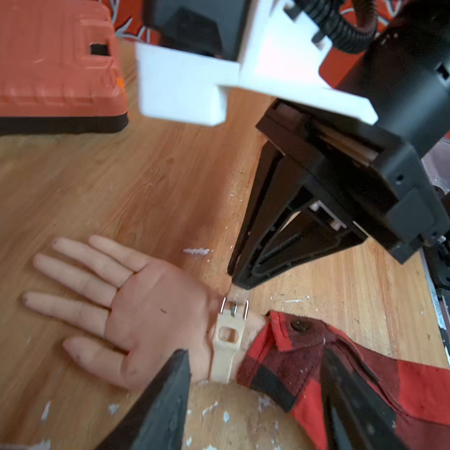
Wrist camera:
(1) Along the approach axis, how far is the plaid sleeve ahead of the jaws? Use cm.
Solution: 4.8cm
(2) Please say whether the plaid sleeve lies to the right of the robot's hand.
Solution: yes
(3) tell me up or down in the wrist image to point at the plaid sleeve
Solution: down
